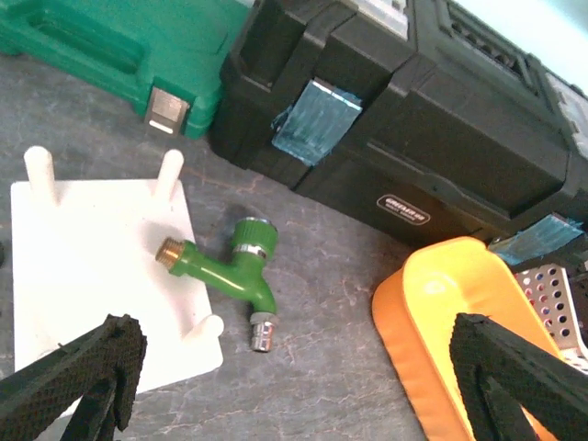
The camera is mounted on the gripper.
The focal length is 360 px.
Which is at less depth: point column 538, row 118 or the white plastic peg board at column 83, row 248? The white plastic peg board at column 83, row 248.
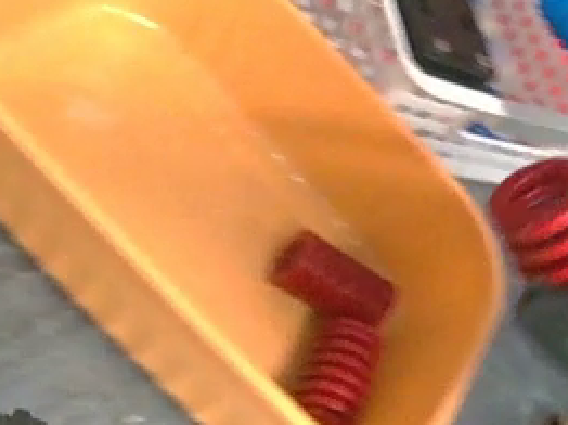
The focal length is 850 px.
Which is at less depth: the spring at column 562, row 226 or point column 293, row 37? The spring at column 562, row 226.
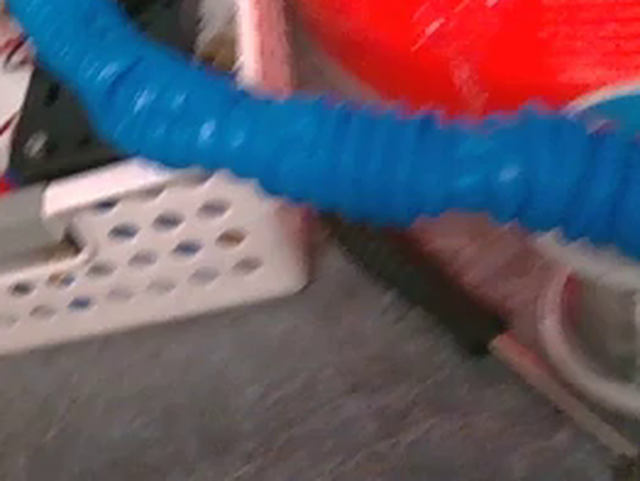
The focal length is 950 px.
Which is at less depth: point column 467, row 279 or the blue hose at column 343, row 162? The blue hose at column 343, row 162.
